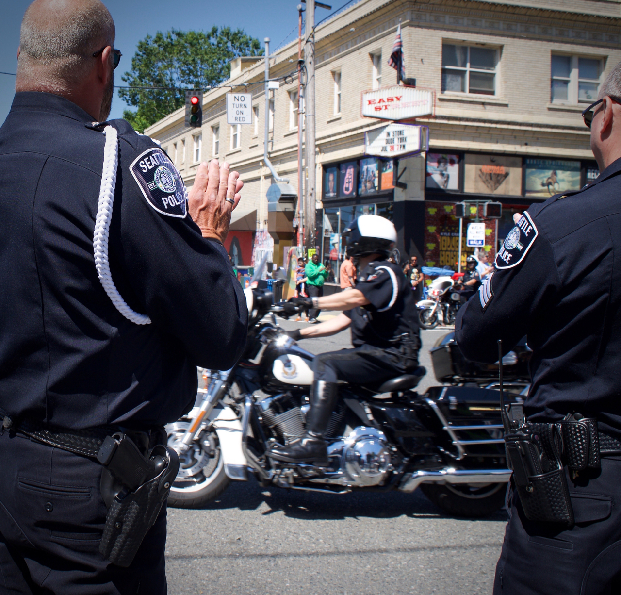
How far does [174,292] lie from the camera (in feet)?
4.45

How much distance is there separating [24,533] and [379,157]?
18.0 m

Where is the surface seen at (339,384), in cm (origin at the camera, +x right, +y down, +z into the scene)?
(20, 59, 387)

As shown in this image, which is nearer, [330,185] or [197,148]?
[330,185]

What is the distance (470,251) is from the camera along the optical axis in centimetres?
1881

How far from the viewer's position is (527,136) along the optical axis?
18.8 metres

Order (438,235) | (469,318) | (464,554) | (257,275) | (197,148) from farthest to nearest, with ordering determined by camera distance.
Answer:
(197,148) > (438,235) > (257,275) > (464,554) > (469,318)

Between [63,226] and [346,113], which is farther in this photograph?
[346,113]

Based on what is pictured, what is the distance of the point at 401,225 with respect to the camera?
1797cm

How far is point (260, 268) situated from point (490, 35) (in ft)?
57.6

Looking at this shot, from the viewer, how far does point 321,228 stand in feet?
70.6

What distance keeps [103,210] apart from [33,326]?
317 mm

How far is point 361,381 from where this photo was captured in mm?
3795

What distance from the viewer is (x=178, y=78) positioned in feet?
155

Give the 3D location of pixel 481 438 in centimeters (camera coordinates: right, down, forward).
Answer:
(109, 90, 363)

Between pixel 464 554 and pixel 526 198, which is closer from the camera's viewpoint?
pixel 464 554

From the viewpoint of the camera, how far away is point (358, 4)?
19.4 m

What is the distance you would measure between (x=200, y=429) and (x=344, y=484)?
990 millimetres

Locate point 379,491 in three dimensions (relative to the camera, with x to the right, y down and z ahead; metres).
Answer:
(0.45, 1.26, 3.72)

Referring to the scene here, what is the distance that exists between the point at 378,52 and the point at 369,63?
1.50ft

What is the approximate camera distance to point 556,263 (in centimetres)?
160

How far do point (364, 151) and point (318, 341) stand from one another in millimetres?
9080

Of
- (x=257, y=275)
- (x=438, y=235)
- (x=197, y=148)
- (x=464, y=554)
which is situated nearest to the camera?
(x=464, y=554)
